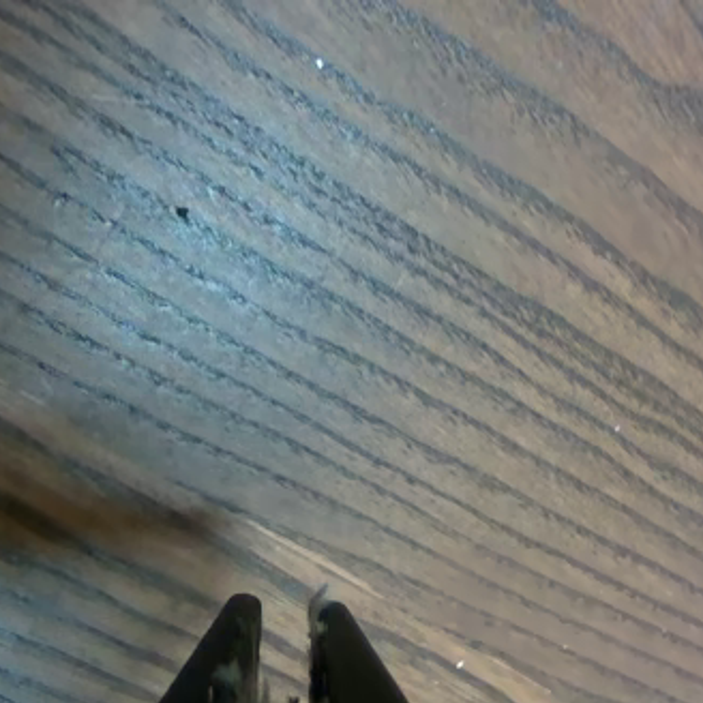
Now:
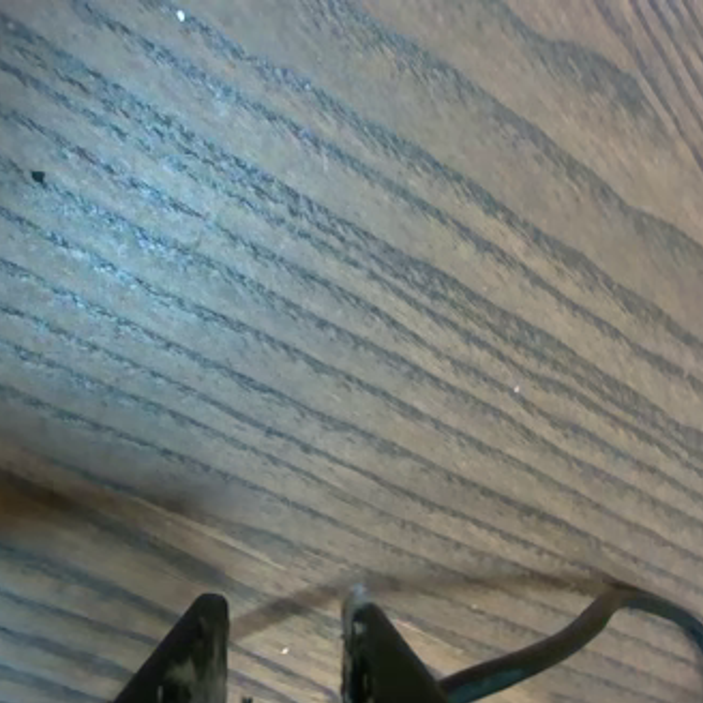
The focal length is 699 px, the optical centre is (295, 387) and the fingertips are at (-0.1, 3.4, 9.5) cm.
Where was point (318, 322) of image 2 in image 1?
[429, 357]
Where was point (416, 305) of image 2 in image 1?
[524, 342]
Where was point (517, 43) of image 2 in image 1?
[633, 88]
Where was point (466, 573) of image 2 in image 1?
[558, 612]
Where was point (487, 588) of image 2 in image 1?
[579, 628]
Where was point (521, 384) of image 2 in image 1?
[622, 424]
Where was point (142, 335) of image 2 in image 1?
[266, 364]
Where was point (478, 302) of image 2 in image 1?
[584, 341]
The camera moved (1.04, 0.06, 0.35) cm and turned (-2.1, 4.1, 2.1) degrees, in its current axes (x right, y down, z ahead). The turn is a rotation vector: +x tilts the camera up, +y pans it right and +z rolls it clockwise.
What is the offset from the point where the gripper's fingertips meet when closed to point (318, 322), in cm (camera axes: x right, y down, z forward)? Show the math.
Match in image 1: (429, 357)
Lens distortion: small
Corrected for the turn = (429, 357) rotated by (2.1, -4.1, -2.1) degrees = (376, 328)
Shift in x = 376 − 318 = 58 px
Pixels from centre = 376 − 295 = 81 px
Depth = (focal length × move right − pixels from centre × move ahead) / shift = (699 × 1.04 − 81 × 0.35) / 58 = (726.96 − 28.35) / 58 = 698.61 / 58 = 12.0 cm
Right of the camera = (x − centre x) × depth / focal length = (318 − 295) × 12.0 / 699 = 0.4 cm
Down from the camera = (y − centre y) × depth / focal length = (322 − 387) × 12.0 / 699 = -1.1 cm
Offset = (right, down, depth) − fingertips = (0.4, -1.1, 12.0) − (-0.1, 3.4, 9.5) = (0.5, -4.5, 2.5) cm
If I closed now, would that point be between the fingertips? no
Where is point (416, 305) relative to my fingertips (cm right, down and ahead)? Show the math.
Match in image 1: (524, 342)
Lens distortion: small
Corrected for the turn = (524, 342) rotated by (2.1, -4.1, -2.1) degrees = (468, 310)
Shift in x = 468 − 416 = 52 px
Pixels from centre = 468 − 295 = 173 px
Depth = (focal length × move right − pixels from centre × move ahead) / shift = (699 × 1.04 − 173 × 0.35) / 52 = (726.96 − 60.55) / 52 = 666.41 / 52 = 12.8 cm
Right of the camera = (x − centre x) × depth / focal length = (416 − 295) × 12.8 / 699 = 2.2 cm
Down from the camera = (y − centre y) × depth / focal length = (305 − 387) × 12.8 / 699 = -1.5 cm
Offset = (right, down, depth) − fingertips = (2.2, -1.5, 12.8) − (-0.1, 3.4, 9.5) = (2.3, -4.9, 3.3) cm
If I closed now, would that point be between the fingertips? no
